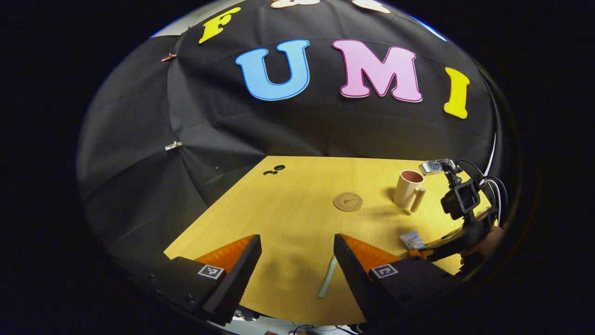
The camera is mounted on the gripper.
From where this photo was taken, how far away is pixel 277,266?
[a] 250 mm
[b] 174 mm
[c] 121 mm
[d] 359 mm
a
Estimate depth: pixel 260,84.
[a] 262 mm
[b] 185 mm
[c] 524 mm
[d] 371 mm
c
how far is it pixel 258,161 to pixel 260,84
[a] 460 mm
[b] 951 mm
a
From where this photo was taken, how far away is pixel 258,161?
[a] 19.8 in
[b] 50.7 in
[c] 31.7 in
c
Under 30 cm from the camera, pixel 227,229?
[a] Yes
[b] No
b
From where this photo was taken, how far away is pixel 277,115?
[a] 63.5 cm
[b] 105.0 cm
a
